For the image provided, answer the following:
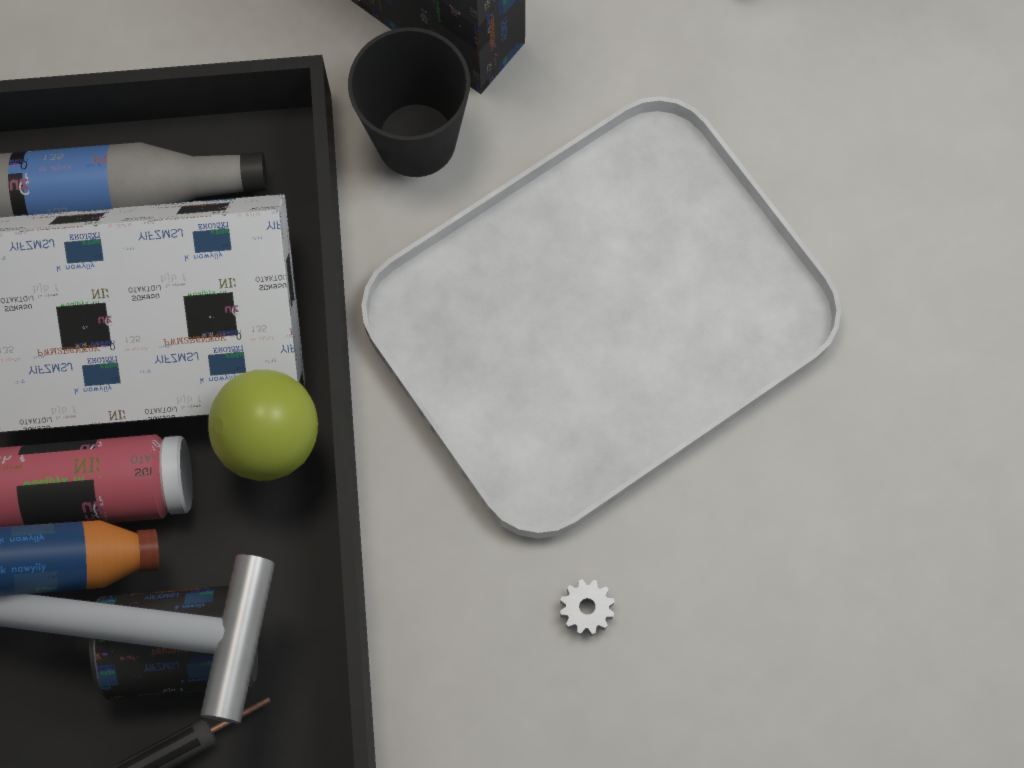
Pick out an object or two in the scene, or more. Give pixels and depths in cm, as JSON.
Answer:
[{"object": "hammer", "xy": [169, 630], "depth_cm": 125.8}, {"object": "bottle", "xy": [72, 556], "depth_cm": 129.7}]

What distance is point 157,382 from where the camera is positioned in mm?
1355

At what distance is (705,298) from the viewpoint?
144.4 centimetres

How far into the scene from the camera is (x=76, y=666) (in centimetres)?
136.8

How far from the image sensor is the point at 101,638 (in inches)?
50.51

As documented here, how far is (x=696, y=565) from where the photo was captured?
1391 mm

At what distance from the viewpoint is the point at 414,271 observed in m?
1.450

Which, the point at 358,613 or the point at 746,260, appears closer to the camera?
the point at 358,613

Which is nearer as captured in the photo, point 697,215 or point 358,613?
point 358,613

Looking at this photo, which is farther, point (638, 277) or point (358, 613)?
point (638, 277)

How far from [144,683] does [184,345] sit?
0.244 meters

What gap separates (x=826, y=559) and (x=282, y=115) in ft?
1.814

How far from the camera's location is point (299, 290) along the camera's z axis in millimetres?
1446

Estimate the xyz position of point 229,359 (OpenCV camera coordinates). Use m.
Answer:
(-0.206, -0.018, 1.353)

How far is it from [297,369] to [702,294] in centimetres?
32.2

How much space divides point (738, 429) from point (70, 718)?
1.782 ft

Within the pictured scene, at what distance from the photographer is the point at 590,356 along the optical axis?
143.1 cm

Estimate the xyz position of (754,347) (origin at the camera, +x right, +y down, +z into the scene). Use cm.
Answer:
(18.8, -2.8, 143.3)
